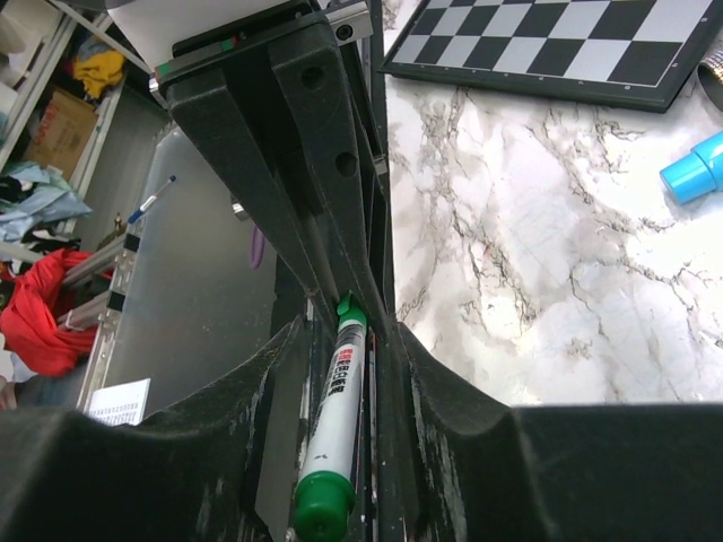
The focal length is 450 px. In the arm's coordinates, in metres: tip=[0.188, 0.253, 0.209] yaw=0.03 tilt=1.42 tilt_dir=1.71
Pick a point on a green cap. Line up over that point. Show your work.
Green cap: at (324, 494)
Where the gripper would land: (346, 332)
Error right in the image ~ 0.032 m, after correcting for the viewing angle (in raw pixels, the point is left of the landing spot)
Error up in the image ~ -0.051 m
Image right, in the arm's axes = (cos(yaw), sin(yaw)) = (cos(0.03), sin(0.03)) = (1.000, 0.030)
Image up, in the arm's axes = (-sin(yaw), cos(yaw)) = (-0.030, 1.000)
Move = error right * image right + error up * image up = 0.032 * (1.000, 0.030) + (-0.051) * (-0.030, 1.000) = (0.034, -0.050) m
Target = tip + move = (0.188, 0.253) + (0.034, -0.050) = (0.222, 0.203) m
Distance to move = sqrt(0.034**2 + (-0.050)**2) = 0.060 m
Lined up already (within 0.02 m)? 0.060 >= 0.02, so no
